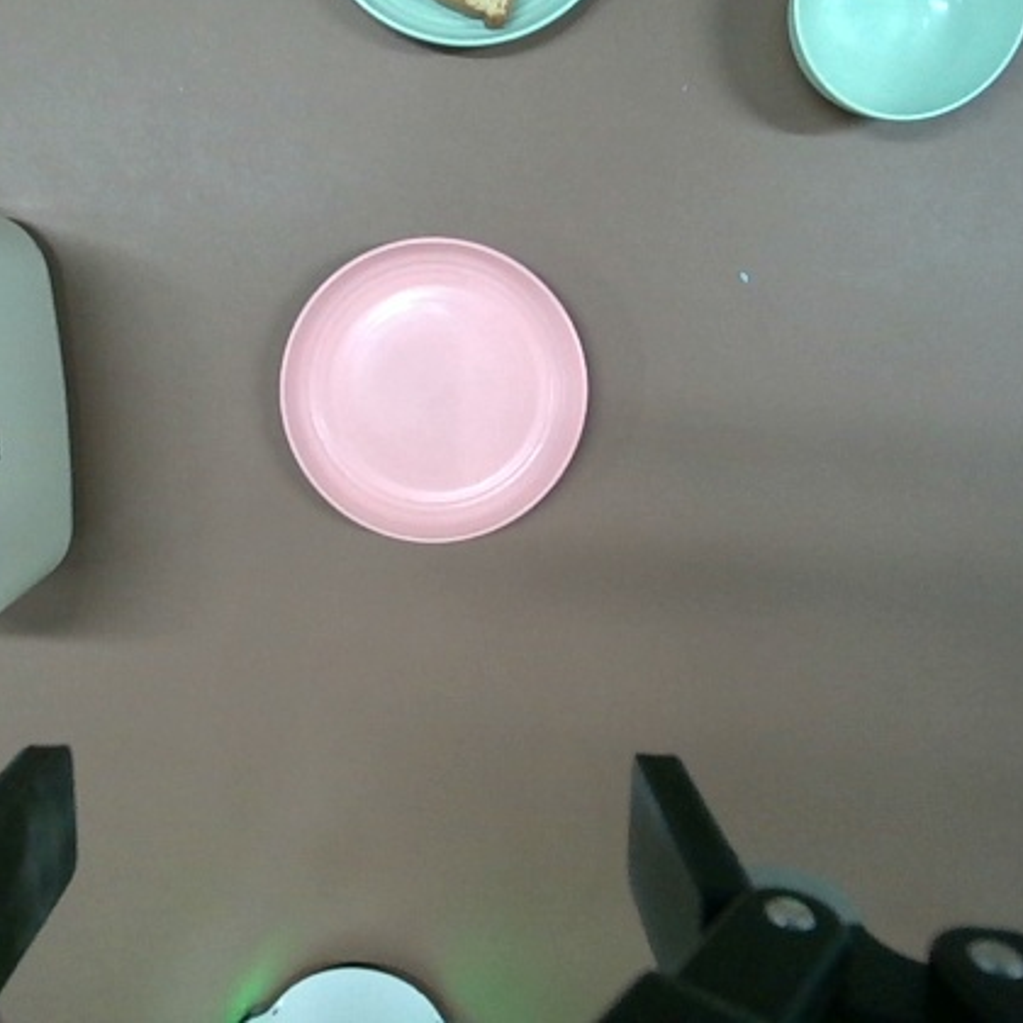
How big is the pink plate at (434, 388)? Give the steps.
True span ≈ 20.3 cm
Edge pixels: (278, 390), (588, 390)
Span in the image = 588 - 278 = 310 px
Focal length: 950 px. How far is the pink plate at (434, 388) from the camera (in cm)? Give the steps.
Depth = focal length · true span / span in the image = 950 · 20.3 / 310 = 62.2 cm
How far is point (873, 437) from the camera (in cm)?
62.8
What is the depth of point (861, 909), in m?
0.692
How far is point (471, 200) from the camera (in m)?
0.608
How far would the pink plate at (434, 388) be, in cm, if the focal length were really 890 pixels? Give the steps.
Depth = focal length · true span / span in the image = 890 · 20.3 / 310 = 58.3 cm
